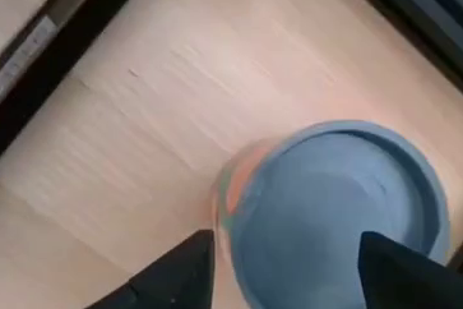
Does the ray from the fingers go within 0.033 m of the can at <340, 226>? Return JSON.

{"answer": true}

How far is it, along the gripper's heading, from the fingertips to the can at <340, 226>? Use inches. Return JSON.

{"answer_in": 0.4}

